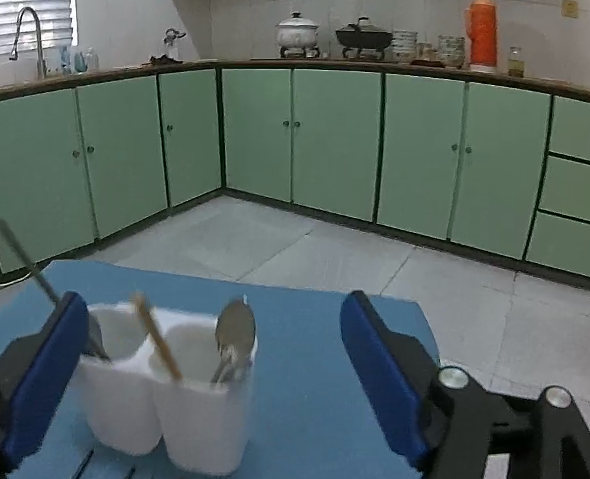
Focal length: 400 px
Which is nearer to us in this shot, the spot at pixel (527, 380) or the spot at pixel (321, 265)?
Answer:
spot at pixel (527, 380)
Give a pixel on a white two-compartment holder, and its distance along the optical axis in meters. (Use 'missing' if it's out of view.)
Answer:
(174, 413), 0.26 m
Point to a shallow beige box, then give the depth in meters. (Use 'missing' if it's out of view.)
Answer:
missing
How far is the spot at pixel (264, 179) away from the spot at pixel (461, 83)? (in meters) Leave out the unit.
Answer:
1.14
